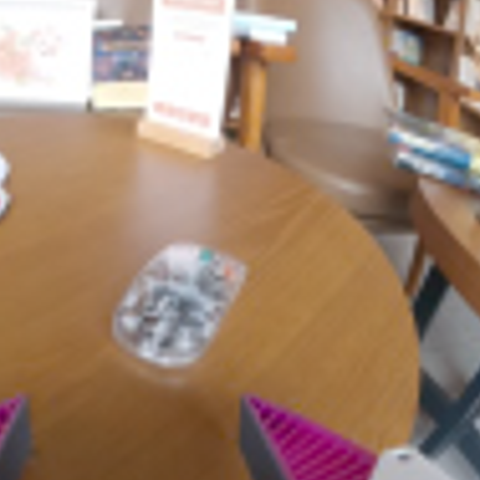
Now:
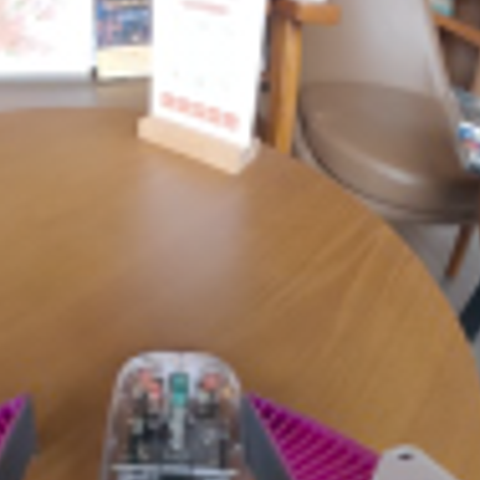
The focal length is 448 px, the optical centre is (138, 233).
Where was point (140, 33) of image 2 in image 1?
[131, 71]
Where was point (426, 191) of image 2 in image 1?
[372, 199]
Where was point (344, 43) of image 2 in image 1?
[306, 85]
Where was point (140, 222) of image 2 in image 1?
[140, 179]
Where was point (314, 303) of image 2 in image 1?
[264, 226]
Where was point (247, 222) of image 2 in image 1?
[216, 183]
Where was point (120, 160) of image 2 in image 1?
[122, 147]
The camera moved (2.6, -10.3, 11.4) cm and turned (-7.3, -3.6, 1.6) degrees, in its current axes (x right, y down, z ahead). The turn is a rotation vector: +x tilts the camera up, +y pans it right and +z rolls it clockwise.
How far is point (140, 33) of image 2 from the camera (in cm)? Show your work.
Same point in image 1: (131, 71)
Lens distortion: too large to triangulate
Estimated depth ≈ 82.0 cm
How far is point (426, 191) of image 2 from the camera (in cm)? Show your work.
Same point in image 1: (372, 199)
Lens distortion: too large to triangulate
Estimated depth ≈ 58.5 cm
